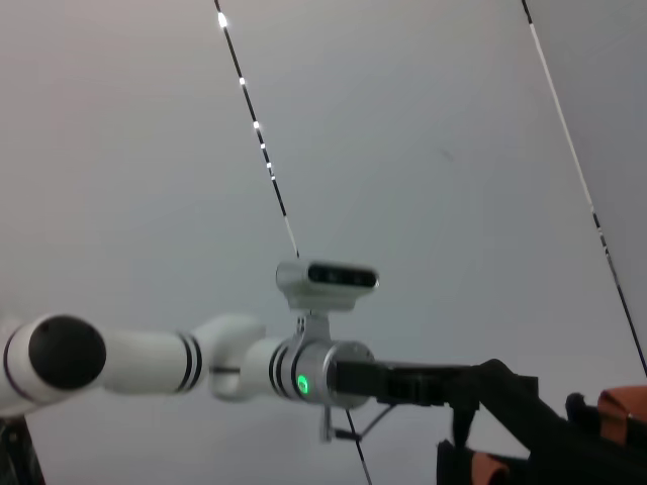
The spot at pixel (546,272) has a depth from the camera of 82cm.
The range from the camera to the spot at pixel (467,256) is 81cm.
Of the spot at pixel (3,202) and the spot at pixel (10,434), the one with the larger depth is the spot at pixel (10,434).
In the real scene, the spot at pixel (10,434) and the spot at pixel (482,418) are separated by 119cm, point to point.
